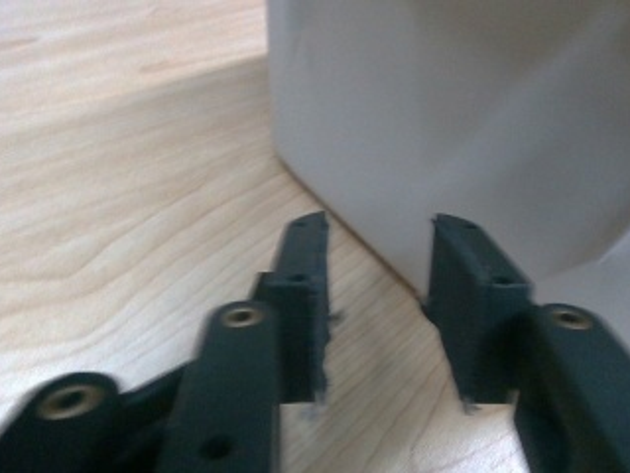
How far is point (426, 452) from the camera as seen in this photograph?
0.404 feet

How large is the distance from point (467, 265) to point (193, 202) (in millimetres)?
126

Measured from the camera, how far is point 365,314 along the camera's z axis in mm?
151

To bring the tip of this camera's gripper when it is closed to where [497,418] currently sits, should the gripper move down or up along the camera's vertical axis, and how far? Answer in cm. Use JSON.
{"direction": "down", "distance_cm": 5.0}

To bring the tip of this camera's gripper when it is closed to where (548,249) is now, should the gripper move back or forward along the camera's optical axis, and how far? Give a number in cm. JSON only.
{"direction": "back", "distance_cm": 2.6}

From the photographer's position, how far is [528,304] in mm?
74

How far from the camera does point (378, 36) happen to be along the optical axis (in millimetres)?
115

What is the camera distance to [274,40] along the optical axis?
14.6 centimetres

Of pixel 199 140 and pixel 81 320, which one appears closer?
pixel 81 320

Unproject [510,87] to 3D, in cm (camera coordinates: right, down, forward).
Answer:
(3.7, -2.8, 7.8)

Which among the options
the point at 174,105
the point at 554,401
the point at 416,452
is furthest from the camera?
the point at 174,105

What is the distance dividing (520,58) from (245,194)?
0.12 m

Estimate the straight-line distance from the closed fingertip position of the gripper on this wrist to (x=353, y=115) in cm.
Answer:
4.8

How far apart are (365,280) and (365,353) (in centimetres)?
2.9

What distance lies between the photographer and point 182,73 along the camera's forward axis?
23.4 cm

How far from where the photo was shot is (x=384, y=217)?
0.14 metres

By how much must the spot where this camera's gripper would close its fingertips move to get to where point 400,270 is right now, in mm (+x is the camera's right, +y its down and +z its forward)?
(15, 5, 44)

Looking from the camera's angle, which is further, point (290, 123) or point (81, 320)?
point (290, 123)

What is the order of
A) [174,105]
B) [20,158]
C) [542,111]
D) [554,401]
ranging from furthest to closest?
[174,105], [20,158], [542,111], [554,401]

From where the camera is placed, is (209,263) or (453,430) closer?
(453,430)

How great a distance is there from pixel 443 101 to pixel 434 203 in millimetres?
30

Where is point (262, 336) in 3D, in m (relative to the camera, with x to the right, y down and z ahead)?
(-0.008, 0.016, 0.068)

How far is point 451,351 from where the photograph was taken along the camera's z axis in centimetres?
9.1

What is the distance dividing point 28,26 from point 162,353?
223mm

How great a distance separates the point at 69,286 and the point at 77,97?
4.36 inches

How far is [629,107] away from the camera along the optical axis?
0.08 metres

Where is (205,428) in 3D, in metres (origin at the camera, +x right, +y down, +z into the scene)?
(-0.013, 0.023, 0.052)
